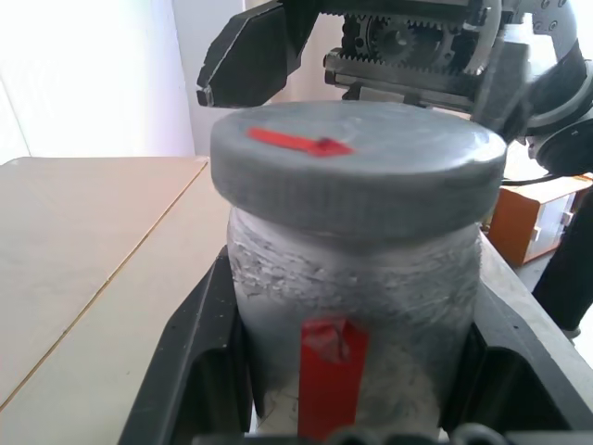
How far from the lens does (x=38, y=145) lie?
79.5cm

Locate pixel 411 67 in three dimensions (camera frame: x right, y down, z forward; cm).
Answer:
(4.1, -5.6, 12.8)

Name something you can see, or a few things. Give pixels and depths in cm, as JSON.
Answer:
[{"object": "jar", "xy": [352, 306], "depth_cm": 5.6}]

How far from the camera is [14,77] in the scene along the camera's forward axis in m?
0.75

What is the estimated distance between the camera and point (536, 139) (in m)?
0.27

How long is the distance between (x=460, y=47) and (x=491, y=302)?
3.51 inches

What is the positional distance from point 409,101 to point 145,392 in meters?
0.12

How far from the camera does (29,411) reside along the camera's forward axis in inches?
9.22

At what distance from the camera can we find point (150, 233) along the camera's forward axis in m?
0.45

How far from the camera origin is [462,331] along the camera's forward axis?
0.206 ft

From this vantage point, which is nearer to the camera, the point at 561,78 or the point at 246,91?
the point at 246,91

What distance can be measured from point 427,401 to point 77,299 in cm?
35.7

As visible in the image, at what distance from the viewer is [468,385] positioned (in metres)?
0.07

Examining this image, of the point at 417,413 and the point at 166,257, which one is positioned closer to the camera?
the point at 417,413

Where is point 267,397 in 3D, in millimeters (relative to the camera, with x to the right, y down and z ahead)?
(-6, 33, 68)

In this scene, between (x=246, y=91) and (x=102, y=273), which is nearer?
(x=246, y=91)

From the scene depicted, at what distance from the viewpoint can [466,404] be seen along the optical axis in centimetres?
6.5

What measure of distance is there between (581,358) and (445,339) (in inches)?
9.88
